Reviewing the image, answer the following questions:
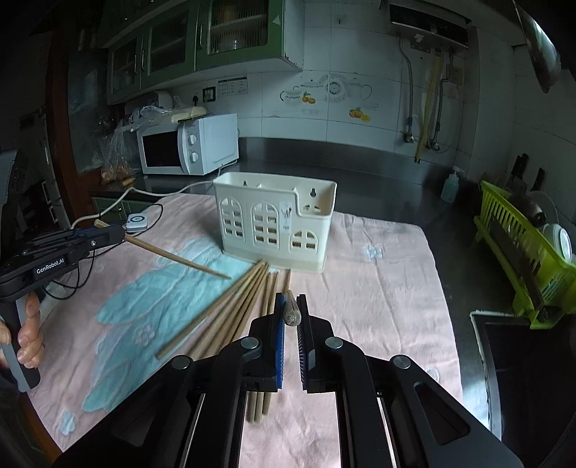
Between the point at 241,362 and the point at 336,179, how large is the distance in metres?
0.87

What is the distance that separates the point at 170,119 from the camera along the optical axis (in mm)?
770

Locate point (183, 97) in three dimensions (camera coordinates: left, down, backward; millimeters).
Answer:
(615, -869, -989)

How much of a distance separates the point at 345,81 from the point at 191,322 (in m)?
1.06

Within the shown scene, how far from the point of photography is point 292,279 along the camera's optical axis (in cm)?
36.4

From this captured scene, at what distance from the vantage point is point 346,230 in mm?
494

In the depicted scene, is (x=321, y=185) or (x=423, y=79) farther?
(x=423, y=79)

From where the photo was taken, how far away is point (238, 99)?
94.8 cm

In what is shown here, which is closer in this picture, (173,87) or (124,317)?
(124,317)

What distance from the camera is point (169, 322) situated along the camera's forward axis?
27.8cm

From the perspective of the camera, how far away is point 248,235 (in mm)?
370

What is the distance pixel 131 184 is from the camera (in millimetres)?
860

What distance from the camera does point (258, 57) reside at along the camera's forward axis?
1.841 ft

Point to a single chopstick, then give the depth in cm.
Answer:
[292, 317], 9.9 cm

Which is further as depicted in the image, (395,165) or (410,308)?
(395,165)

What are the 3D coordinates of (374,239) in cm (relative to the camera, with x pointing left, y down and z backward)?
(-19.4, -1.3, -46.8)

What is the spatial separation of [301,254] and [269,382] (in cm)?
30.1

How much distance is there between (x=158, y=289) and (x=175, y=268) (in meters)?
0.06
